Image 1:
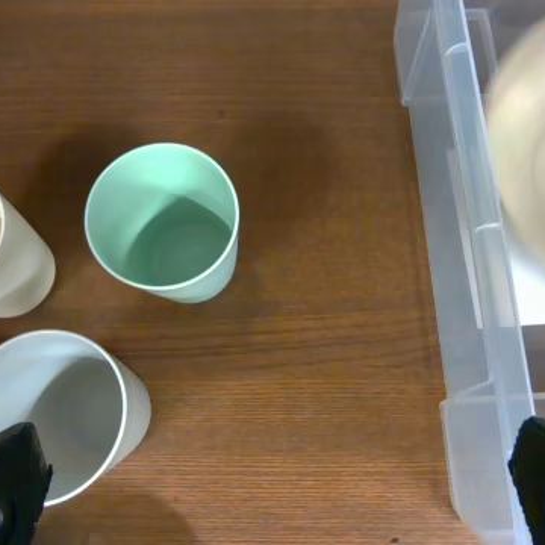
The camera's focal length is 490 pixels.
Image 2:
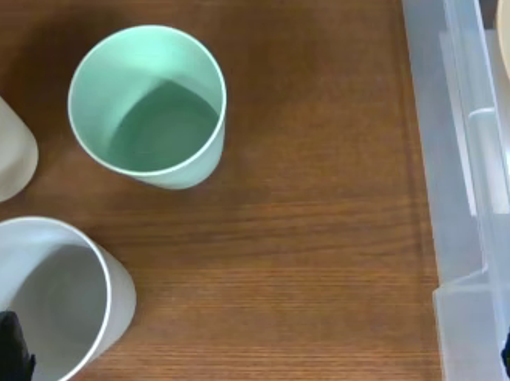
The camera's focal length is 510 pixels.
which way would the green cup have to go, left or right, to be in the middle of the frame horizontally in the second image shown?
right

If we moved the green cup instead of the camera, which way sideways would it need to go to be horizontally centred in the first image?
right

